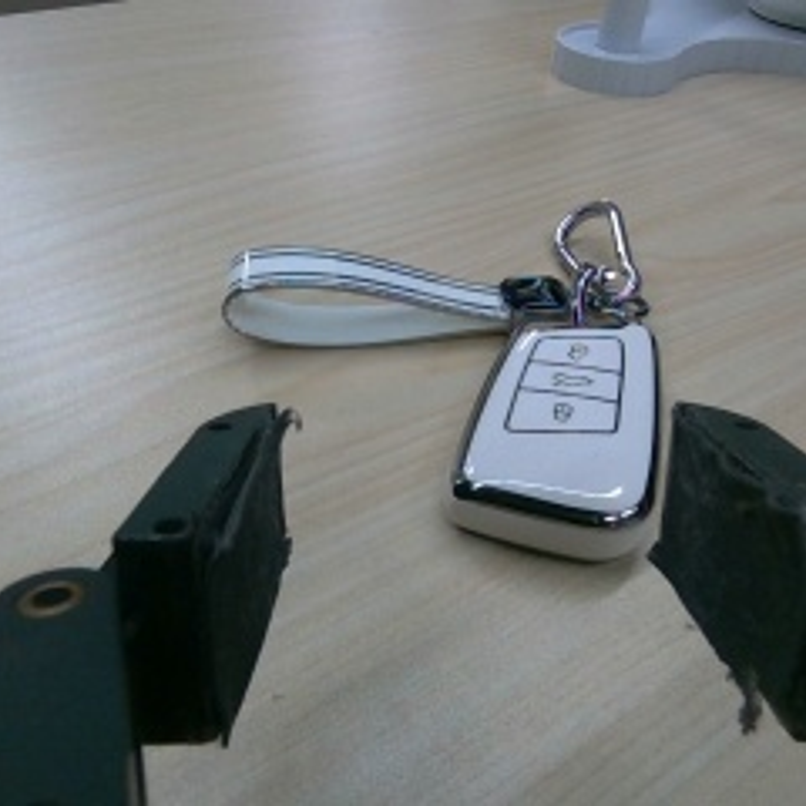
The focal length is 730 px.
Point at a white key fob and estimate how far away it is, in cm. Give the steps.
Pixel: (555, 465)
Opposite edges: (480, 410), (655, 454)
Apparent size = sqrt((655 - 480)^2 + (454 - 410)^2) = 180 px
Physical size: about 3.7 cm
Depth = focal length * physical size / apparent size = 730 * 3.7 / 180 = 15.0 cm
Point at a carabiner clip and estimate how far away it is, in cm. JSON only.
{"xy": [606, 283], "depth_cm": 20.4}
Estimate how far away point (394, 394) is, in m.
0.180
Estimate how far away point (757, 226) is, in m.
0.248
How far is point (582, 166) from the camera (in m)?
0.277
